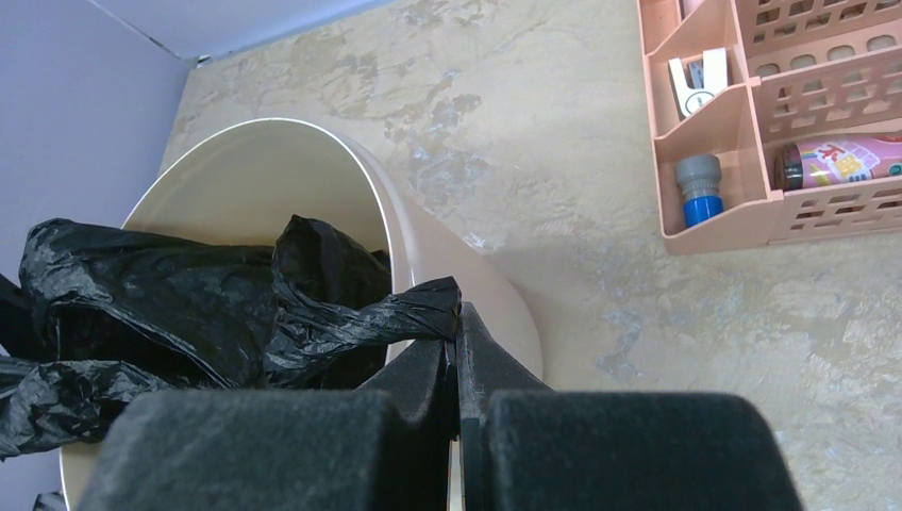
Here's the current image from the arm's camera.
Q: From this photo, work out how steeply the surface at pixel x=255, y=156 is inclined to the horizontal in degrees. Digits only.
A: 73
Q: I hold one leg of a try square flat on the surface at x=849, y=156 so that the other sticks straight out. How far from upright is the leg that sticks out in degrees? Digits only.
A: 7
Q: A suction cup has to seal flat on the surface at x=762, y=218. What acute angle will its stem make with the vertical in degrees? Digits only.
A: 90
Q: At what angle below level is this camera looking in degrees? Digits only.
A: 57
